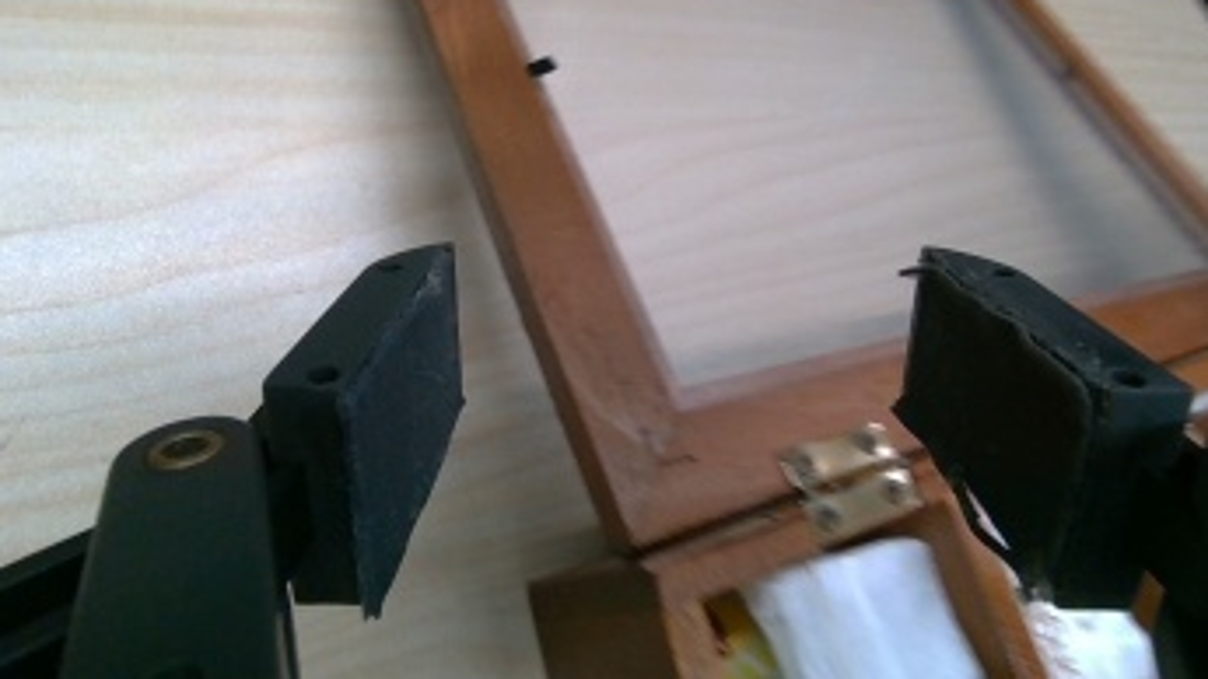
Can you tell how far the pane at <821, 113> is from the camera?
About 25.1 cm

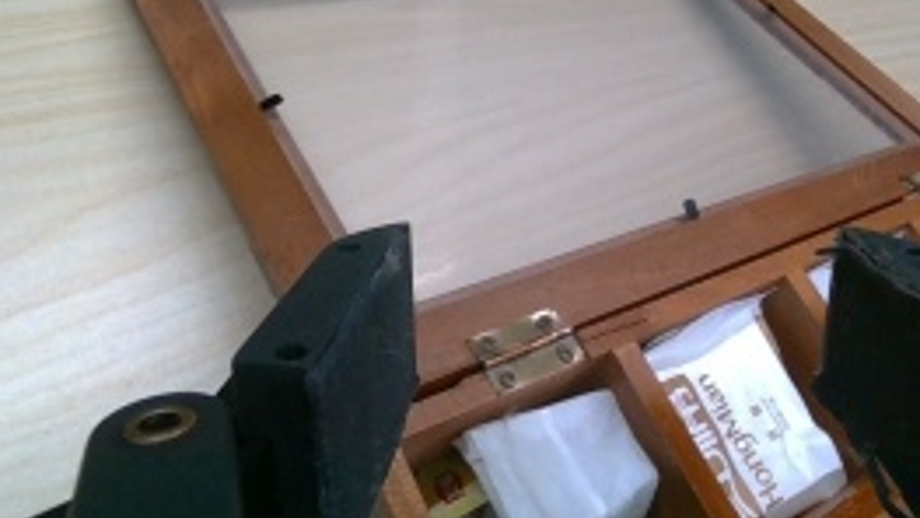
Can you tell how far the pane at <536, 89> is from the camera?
About 29.6 cm

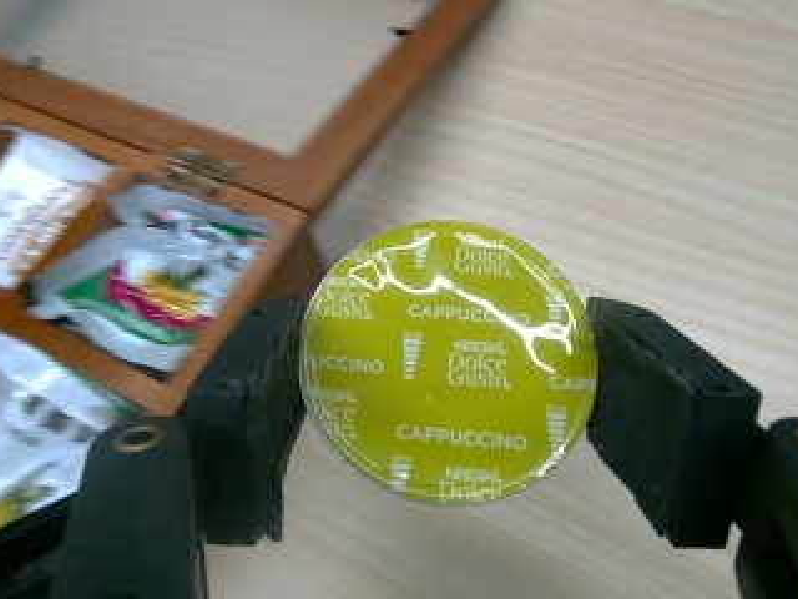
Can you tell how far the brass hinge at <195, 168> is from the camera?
About 17.6 cm

